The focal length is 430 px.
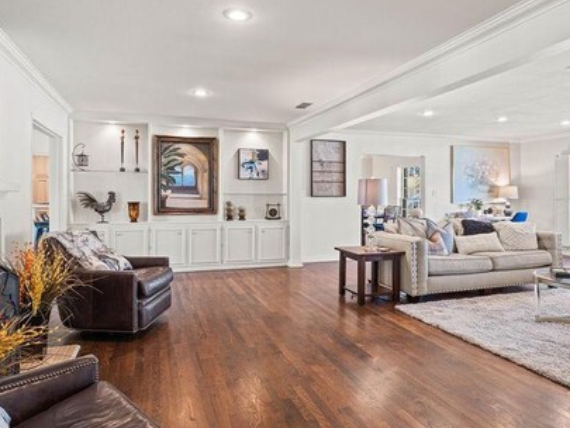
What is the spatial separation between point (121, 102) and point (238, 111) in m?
1.55

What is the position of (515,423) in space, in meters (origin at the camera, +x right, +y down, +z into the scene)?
(1.23, 1.11, 2.31)

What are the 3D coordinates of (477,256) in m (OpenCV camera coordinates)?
(2.29, 0.51, 5.12)

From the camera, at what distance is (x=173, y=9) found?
9.17 ft

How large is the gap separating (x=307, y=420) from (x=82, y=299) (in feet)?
7.26

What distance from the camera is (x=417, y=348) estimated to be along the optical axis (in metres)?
3.42

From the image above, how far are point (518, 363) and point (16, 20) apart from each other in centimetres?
428

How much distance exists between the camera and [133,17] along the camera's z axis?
115 inches

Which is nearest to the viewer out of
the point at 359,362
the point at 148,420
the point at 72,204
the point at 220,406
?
the point at 148,420

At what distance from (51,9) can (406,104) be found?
10.1 ft

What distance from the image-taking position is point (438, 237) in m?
5.15

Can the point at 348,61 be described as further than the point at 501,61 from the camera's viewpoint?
Yes

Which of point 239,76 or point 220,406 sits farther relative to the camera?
point 239,76

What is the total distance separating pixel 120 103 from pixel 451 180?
21.3 ft

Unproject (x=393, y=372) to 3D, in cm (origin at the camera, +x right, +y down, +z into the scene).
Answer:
(74, 108, 297)

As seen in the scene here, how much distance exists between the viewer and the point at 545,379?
2.85 m

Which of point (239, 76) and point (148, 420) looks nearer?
point (148, 420)

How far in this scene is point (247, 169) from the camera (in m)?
7.13

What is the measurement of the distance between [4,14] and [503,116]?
6447 millimetres

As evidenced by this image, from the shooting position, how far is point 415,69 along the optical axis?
150 inches

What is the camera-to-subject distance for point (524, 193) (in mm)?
9312

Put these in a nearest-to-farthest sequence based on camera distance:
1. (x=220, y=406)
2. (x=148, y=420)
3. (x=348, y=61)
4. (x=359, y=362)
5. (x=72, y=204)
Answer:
(x=148, y=420) < (x=220, y=406) < (x=359, y=362) < (x=348, y=61) < (x=72, y=204)

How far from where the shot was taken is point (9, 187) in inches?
121
